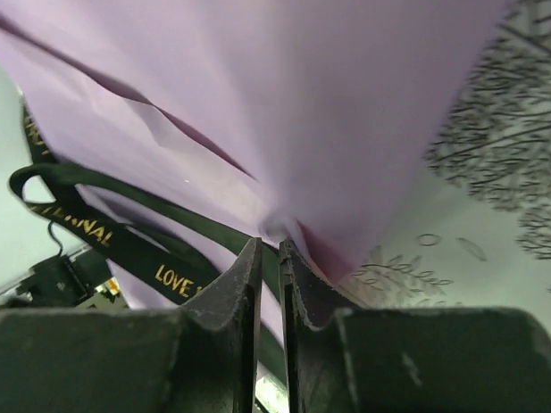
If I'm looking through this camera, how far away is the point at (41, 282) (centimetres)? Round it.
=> Approx. 52 centimetres
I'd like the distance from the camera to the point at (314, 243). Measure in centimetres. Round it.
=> Approx. 14 centimetres
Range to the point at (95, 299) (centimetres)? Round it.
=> Approx. 57 centimetres
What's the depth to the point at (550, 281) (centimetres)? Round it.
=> Approx. 8 centimetres
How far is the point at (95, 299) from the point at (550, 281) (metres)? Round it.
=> Approx. 0.62 metres
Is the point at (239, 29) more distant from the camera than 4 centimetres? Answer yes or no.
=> Yes
